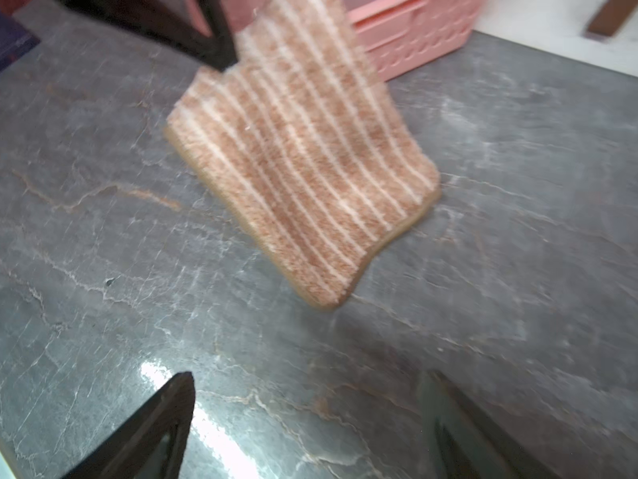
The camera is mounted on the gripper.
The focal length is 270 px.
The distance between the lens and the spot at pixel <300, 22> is 160 mm.
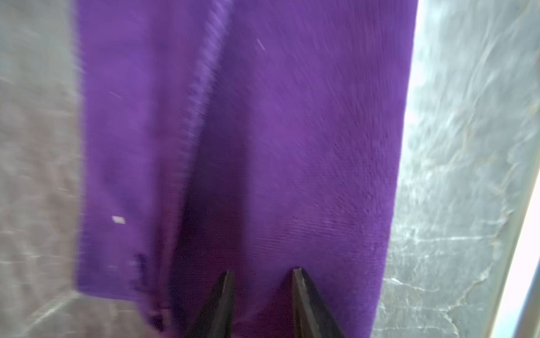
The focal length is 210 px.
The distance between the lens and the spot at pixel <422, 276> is 100 mm.
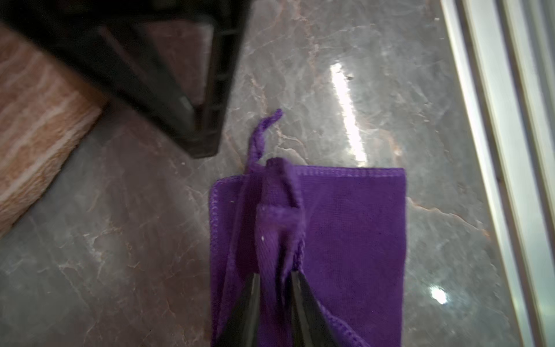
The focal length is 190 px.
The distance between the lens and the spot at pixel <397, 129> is 154 mm.
